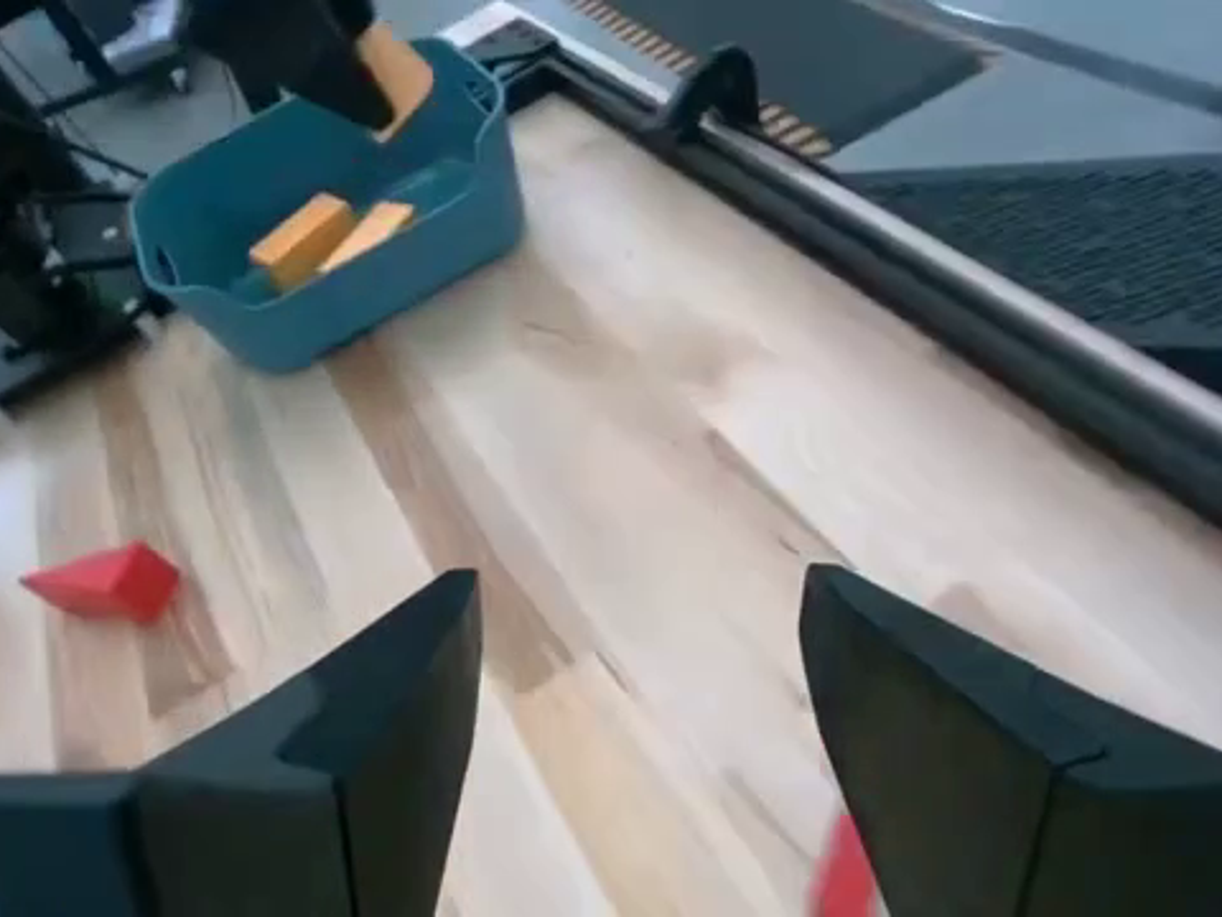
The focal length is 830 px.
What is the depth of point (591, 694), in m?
0.30
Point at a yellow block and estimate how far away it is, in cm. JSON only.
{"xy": [388, 217], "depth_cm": 47.0}
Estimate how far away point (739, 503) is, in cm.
33.3
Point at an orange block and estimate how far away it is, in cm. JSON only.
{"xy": [319, 225], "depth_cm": 48.5}
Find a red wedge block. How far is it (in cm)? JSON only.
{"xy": [115, 584], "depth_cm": 36.0}
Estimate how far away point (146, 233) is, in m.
0.45
